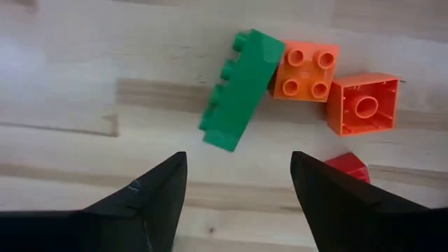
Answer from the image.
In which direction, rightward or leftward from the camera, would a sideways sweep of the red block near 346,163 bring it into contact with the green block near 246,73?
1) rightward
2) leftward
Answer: 2) leftward
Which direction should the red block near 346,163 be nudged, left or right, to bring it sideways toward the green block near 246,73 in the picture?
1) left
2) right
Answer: 1) left
